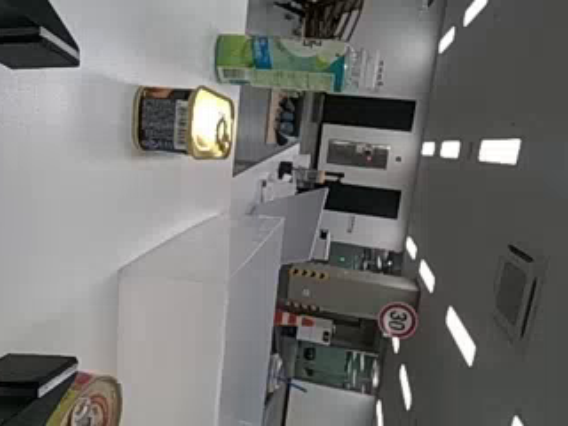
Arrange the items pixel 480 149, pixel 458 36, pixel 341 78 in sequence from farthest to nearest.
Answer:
1. pixel 458 36
2. pixel 480 149
3. pixel 341 78

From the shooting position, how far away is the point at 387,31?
973.4cm

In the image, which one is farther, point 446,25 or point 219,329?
point 446,25

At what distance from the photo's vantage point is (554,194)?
346.3 cm

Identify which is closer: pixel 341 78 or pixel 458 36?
pixel 341 78

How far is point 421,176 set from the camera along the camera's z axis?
382.33 inches

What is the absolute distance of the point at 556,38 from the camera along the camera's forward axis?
3.881 metres

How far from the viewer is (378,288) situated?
8146mm

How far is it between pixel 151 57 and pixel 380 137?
35.568 ft

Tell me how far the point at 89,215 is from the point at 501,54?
633.0 cm

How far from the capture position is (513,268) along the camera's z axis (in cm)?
395.9

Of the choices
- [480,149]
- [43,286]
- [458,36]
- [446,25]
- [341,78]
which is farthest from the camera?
[446,25]

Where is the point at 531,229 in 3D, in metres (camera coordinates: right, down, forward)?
(2.368, 0.162, 3.765)

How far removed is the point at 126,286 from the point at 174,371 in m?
0.077

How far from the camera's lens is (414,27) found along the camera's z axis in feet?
31.498

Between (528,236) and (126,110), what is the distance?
4.340 meters

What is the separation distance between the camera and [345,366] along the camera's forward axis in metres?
11.096

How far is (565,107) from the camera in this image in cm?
352.8

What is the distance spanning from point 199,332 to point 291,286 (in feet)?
27.021

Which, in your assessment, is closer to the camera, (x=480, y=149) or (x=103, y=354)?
(x=103, y=354)

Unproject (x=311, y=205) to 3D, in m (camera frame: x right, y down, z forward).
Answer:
(0.076, -0.022, 1.088)

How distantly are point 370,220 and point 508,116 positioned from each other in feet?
20.864

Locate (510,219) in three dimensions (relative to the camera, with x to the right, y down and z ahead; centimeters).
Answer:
(245.6, 6.8, 426.7)
